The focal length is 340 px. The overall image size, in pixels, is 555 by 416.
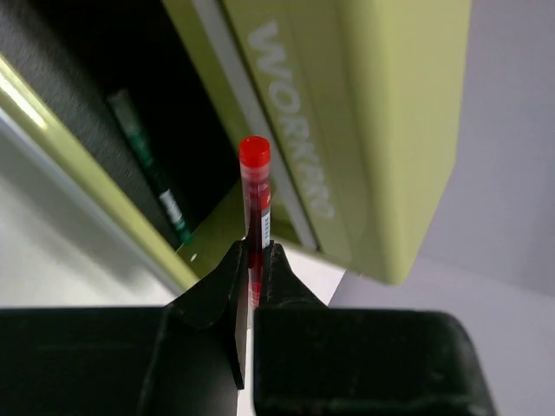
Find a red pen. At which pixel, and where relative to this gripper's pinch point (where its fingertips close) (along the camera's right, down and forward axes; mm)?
(254, 186), offset (0, -25, -40)

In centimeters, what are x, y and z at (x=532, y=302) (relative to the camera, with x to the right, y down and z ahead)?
(50.5, 17.5, 64.9)

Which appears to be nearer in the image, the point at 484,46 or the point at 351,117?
the point at 351,117

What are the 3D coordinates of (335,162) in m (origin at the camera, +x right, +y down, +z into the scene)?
(0.034, -0.026, 0.179)

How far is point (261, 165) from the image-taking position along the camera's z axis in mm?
103

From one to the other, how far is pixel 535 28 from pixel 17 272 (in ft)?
1.689

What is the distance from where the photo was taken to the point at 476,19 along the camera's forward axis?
0.369 metres

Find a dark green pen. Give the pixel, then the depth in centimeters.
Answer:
[156, 173], 26.7 centimeters

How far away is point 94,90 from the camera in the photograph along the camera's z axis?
22.2 centimetres

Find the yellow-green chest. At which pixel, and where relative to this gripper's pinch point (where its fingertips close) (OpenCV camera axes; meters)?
[364,130], offset (0.048, -0.053, 0.004)

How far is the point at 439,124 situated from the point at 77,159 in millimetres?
220

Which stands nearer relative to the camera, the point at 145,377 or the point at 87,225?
the point at 145,377

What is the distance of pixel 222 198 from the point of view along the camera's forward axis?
1.125ft

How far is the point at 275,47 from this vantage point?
0.459ft

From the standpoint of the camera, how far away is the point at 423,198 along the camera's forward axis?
24.1cm

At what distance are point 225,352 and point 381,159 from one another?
128mm

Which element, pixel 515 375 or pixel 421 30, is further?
pixel 515 375

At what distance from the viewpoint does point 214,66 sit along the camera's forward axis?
193 millimetres

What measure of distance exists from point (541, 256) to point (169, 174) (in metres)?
0.620

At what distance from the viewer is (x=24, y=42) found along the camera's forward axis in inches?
7.43
